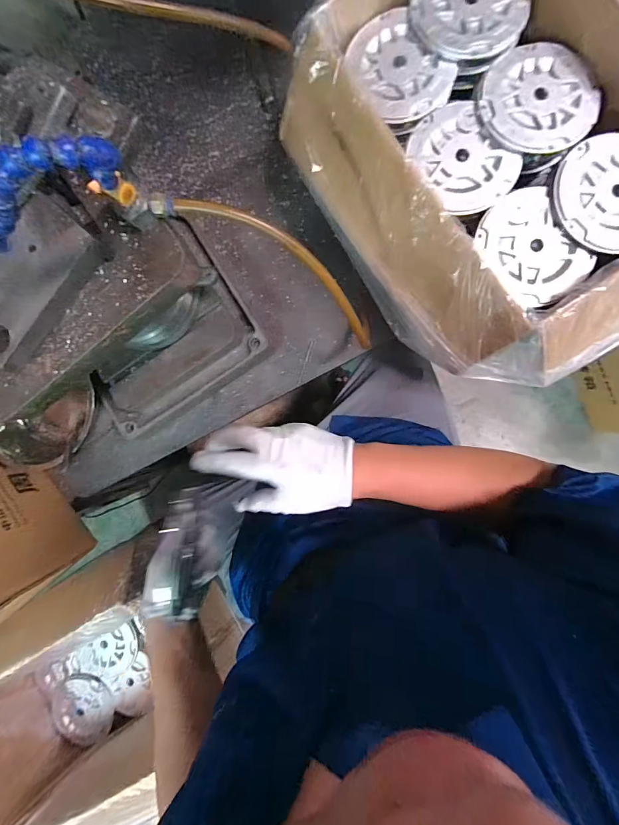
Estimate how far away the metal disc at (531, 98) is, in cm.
44.3
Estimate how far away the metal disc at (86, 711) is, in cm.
77.9
